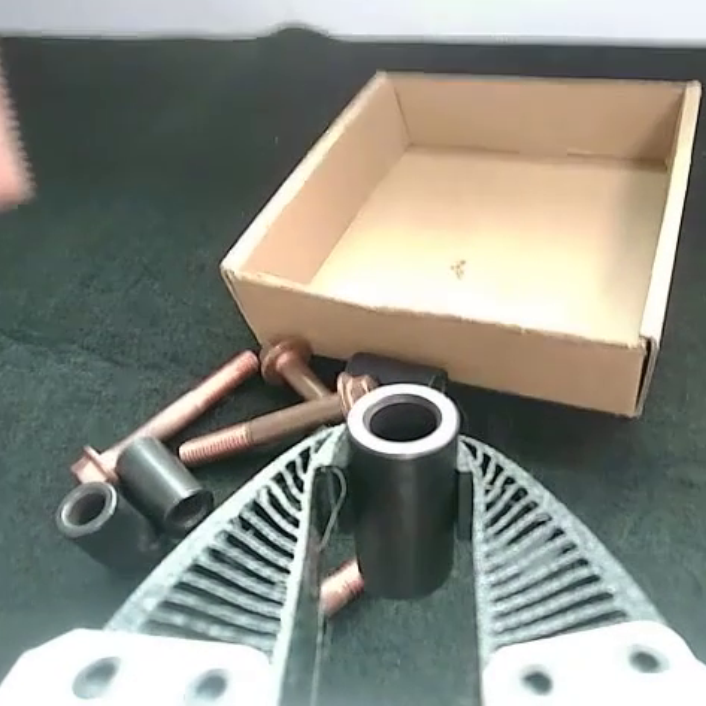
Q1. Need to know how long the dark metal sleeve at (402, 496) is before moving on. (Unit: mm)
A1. Probably 42mm.

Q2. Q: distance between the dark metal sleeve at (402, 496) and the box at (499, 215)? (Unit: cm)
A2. Looks like 22.8cm.

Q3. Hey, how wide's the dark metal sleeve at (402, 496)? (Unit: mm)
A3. My estimate is 19mm.

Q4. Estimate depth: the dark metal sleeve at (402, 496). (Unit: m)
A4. Around 0.114m.

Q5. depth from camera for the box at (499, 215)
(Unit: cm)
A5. About 32.2cm from the camera.

